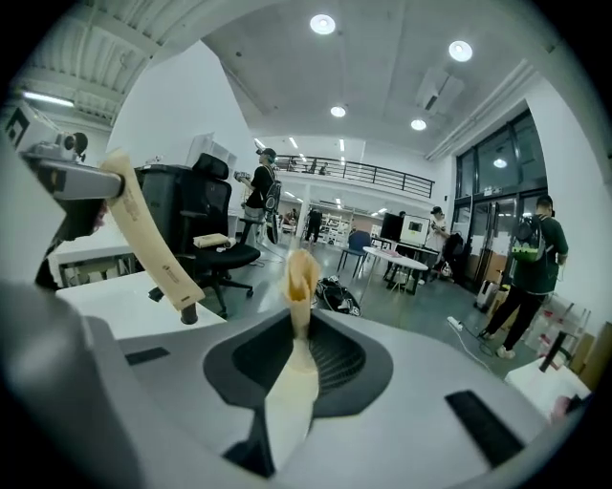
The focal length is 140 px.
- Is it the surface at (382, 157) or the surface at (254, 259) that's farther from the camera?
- The surface at (382, 157).
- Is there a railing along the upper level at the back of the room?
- Yes, a dark railing runs along the upper level.
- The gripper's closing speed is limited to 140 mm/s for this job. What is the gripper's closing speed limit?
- The gripper's closing speed limit is 140 mm/s.
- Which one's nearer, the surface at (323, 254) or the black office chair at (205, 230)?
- The black office chair at (205, 230).
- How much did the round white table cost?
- Can't tell from the photo.
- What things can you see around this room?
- I can see a black office chair, white tables, monitors, ceiling lights, a railing, dark-framed windows, boxes and several people.
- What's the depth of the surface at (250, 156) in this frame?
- 3.37 m.
